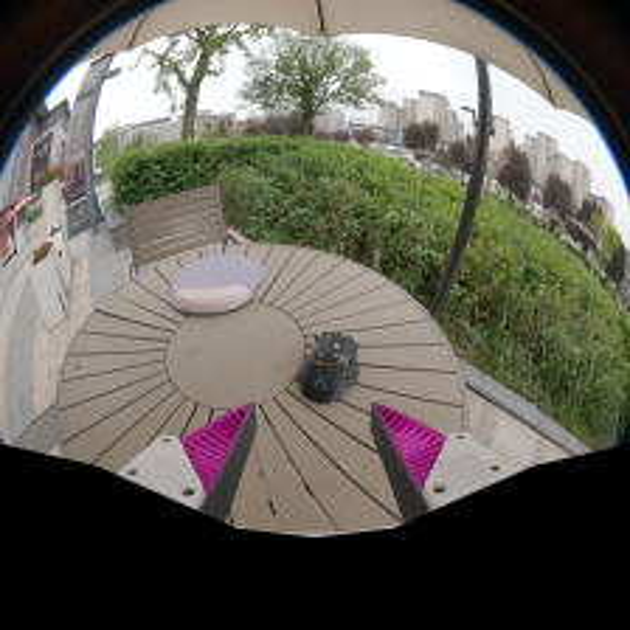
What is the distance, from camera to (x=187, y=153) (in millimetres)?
2485

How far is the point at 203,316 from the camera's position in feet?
1.48

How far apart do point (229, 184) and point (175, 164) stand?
101.2 centimetres

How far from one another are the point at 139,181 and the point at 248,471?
3552 mm

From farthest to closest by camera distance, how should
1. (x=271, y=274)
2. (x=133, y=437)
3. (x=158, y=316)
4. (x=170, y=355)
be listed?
(x=271, y=274)
(x=158, y=316)
(x=170, y=355)
(x=133, y=437)

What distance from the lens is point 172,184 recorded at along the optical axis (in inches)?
102.96

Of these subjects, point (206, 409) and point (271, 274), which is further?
point (271, 274)

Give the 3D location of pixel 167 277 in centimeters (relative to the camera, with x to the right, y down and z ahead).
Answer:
(-37.9, -9.5, 54.4)

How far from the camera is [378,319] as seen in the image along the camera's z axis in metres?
0.49

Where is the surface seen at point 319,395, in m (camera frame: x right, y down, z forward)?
(0.005, 0.113, 0.330)

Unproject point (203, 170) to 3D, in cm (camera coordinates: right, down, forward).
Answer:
(-159.5, -206.1, 281.0)

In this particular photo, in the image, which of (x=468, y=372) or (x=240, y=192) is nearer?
(x=468, y=372)

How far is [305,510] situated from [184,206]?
3.928ft

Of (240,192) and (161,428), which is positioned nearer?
(161,428)

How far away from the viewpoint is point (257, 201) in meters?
2.34

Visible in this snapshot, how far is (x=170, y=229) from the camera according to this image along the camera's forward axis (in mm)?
942

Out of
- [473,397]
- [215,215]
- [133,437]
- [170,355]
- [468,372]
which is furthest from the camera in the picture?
[468,372]

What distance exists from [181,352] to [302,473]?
277mm

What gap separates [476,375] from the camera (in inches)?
52.18

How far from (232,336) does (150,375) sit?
0.17 metres

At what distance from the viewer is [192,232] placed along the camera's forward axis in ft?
3.32

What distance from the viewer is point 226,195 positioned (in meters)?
2.58

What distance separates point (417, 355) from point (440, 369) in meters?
0.05
